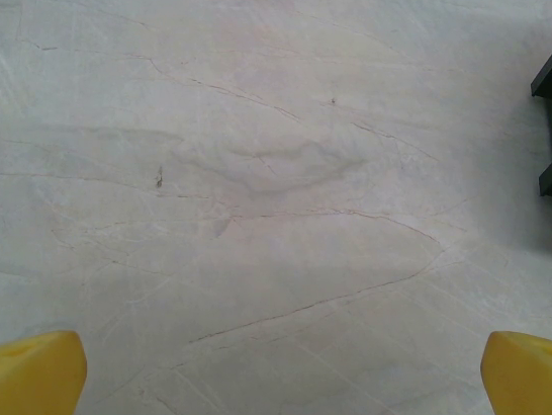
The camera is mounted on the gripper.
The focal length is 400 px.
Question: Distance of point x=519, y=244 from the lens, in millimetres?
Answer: 186mm

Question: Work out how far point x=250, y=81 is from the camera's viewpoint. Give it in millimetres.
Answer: 247mm

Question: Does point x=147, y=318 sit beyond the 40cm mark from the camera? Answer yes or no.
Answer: no

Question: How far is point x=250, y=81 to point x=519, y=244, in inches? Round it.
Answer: 7in

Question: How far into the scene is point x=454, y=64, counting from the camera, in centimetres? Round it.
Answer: 28cm

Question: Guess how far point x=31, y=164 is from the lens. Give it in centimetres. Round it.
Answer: 19cm

